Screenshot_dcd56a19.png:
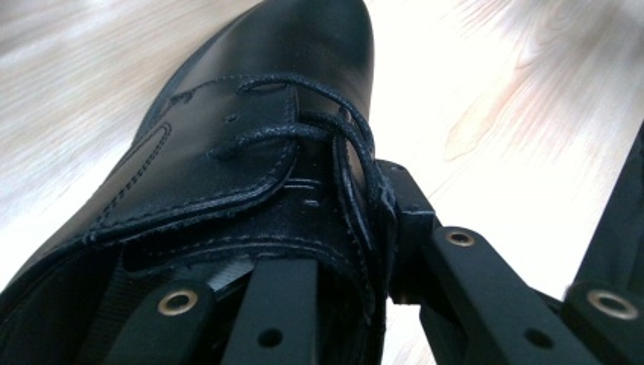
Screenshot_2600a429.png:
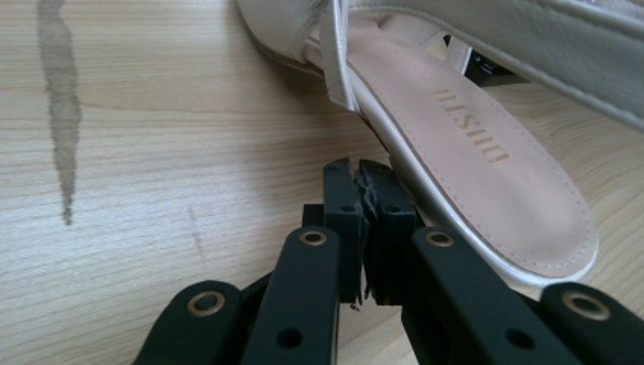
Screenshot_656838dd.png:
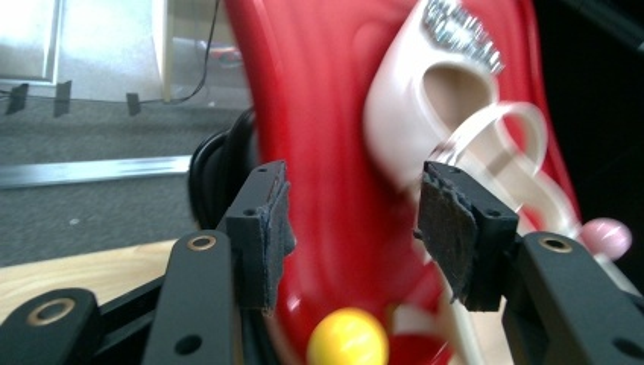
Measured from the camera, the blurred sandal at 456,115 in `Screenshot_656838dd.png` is 259 millimetres away.
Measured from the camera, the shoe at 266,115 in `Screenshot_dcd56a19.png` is 85 millimetres away.
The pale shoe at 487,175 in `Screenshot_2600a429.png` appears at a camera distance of 101 millimetres.
